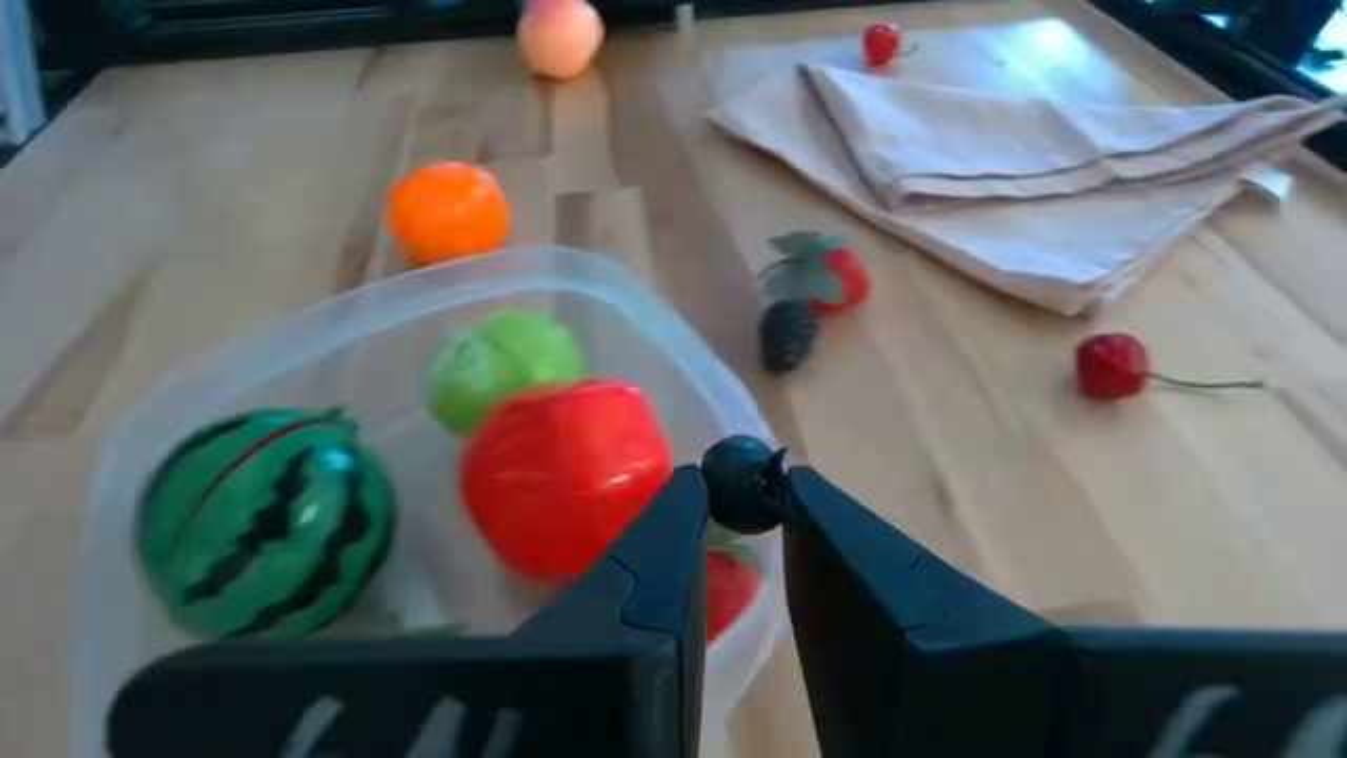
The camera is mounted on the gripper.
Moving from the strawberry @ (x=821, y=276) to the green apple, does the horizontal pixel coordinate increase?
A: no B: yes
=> A
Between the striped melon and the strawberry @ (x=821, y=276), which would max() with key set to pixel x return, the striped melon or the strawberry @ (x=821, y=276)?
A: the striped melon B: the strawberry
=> B
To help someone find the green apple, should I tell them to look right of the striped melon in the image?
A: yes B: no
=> A
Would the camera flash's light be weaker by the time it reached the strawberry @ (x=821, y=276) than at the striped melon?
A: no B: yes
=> B
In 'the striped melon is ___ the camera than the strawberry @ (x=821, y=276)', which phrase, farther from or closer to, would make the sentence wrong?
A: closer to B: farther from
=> B
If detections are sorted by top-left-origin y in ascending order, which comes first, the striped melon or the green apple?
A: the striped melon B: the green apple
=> B
